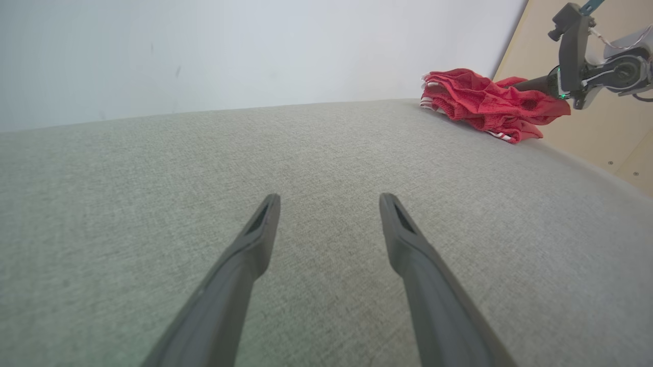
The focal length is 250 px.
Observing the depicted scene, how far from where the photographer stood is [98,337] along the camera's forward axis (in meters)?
0.073

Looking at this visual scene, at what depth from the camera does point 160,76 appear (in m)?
0.377

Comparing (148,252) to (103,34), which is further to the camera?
(103,34)

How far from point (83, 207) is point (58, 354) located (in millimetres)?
72

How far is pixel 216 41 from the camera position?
1.303 feet

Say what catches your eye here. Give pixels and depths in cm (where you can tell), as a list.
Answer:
- white wall (255,51)
- garment (484,104): 31.8 cm

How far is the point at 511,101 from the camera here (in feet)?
1.051

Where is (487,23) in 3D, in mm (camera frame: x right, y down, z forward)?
(492, -461, 714)

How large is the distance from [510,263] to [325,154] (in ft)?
0.451

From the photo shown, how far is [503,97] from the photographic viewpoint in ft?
1.045

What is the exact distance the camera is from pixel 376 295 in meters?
0.102

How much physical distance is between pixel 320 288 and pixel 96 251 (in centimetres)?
9.2

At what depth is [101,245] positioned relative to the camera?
10.0 centimetres

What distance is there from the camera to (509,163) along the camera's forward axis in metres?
0.257

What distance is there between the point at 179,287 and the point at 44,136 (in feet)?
0.613

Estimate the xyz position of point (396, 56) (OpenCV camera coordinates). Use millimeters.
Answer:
(182, -302, 615)

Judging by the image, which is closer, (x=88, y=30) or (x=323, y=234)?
(x=323, y=234)

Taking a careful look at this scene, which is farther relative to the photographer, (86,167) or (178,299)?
(86,167)
